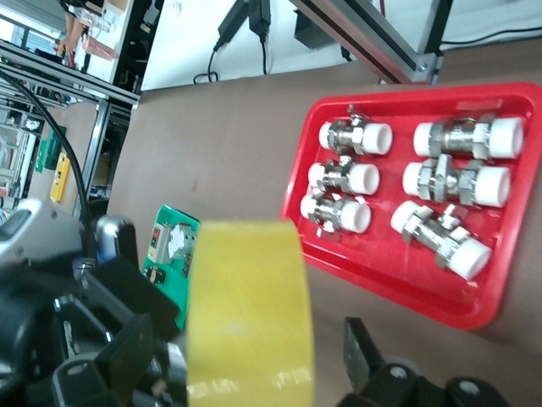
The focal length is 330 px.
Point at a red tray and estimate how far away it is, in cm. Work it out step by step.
Location: (375, 260)
Edges: (297, 151), (523, 214)
Size in pixels = √((523 - 297)² + (214 - 151)²) = 235 px
True size ≈ 32.3 cm
Depth = focal length · true size / size in pixels = 330 · 32.3 / 235 = 45.4 cm
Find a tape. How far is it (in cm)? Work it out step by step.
Location: (251, 342)
Edges: (188, 314), (310, 314)
Size in pixels = 310 - 188 = 122 px
True size ≈ 4.8 cm
Depth = focal length · true size / size in pixels = 330 · 4.8 / 122 = 13.0 cm
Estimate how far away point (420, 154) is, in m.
0.393
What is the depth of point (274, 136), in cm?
65.5
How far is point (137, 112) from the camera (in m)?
1.315
